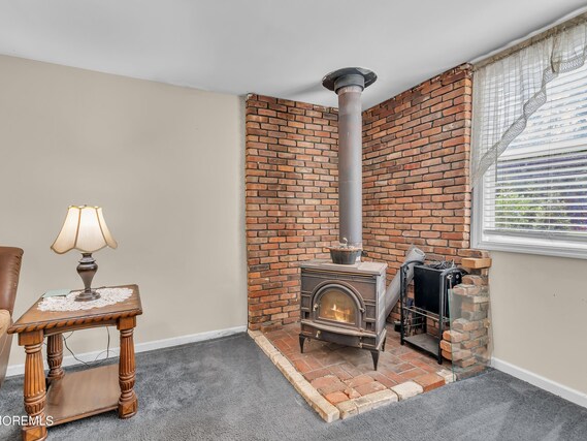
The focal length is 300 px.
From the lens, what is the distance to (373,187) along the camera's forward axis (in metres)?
3.44

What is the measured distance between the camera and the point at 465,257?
96.0 inches

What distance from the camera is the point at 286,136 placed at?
3097mm

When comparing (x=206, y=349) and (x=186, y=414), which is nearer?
(x=186, y=414)

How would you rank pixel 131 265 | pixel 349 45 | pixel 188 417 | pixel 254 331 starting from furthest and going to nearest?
pixel 254 331, pixel 131 265, pixel 349 45, pixel 188 417

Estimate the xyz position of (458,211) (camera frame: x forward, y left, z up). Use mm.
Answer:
(2483, -1343, 76)

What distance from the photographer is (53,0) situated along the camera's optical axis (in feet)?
5.22

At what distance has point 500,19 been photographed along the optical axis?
6.17 feet

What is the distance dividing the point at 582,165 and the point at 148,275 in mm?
3279

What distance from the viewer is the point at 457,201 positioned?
8.18 ft

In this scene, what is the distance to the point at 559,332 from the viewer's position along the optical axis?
201 centimetres

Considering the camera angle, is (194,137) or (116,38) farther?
(194,137)

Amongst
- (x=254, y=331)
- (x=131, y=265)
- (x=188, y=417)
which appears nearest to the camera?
(x=188, y=417)

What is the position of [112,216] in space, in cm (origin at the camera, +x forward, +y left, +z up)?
(245, 154, 4)

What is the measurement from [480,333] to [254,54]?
8.92 ft

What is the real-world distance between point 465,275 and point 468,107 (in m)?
1.33

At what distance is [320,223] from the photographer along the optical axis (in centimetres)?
331

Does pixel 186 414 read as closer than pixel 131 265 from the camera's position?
Yes

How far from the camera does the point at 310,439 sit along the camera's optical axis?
1.60m

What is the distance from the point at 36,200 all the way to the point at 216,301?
1692 mm

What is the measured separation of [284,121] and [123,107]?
149cm

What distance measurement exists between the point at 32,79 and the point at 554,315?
4107 mm

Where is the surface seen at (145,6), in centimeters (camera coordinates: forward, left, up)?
(166, 85, 123)
